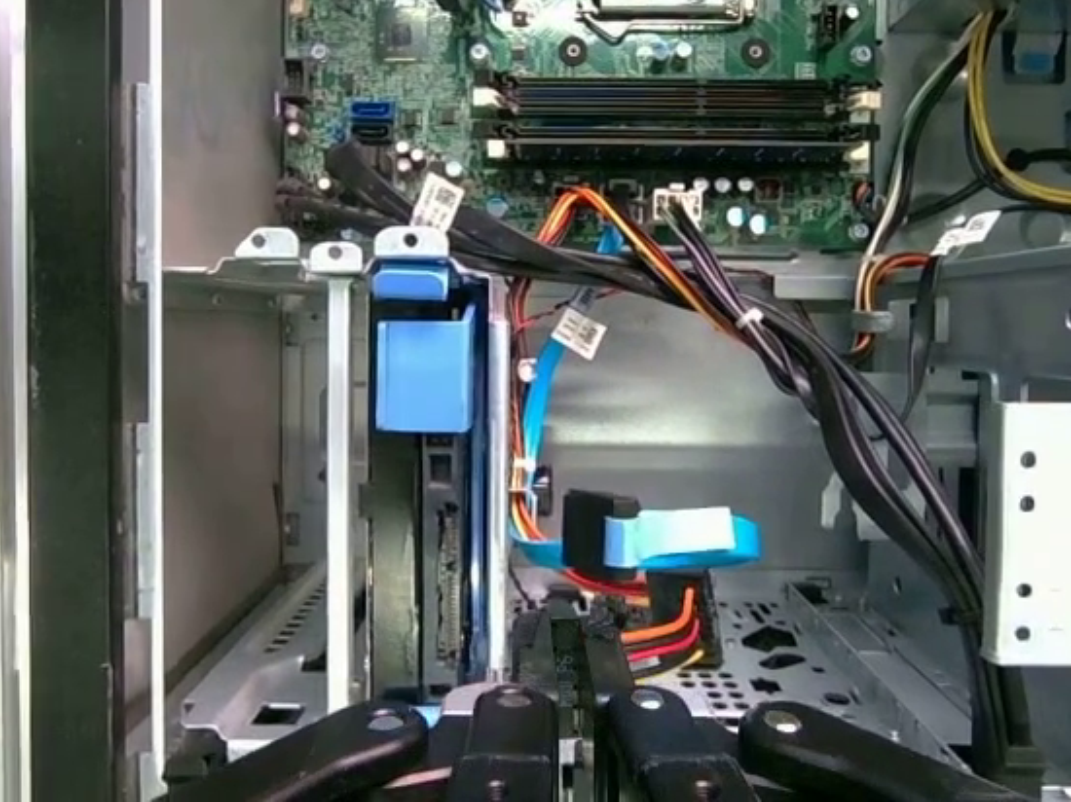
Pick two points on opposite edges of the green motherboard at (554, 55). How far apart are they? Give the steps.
Physical size ~ 24.4 cm
Edges: (287, 54), (876, 58)
Size in the image = sqrt((876 - 287)**2 + (58 - 54)**2) = 589 px
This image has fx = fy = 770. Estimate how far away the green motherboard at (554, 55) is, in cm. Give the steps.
Depth = focal length * physical size / size in the image = 770 * 24.4 / 589 = 31.9 cm
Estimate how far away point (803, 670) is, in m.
0.264
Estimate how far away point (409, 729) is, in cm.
10.2
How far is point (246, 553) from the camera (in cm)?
28.1
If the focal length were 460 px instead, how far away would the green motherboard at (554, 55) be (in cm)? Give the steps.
Depth = focal length * physical size / size in the image = 460 * 24.4 / 589 = 19.1 cm
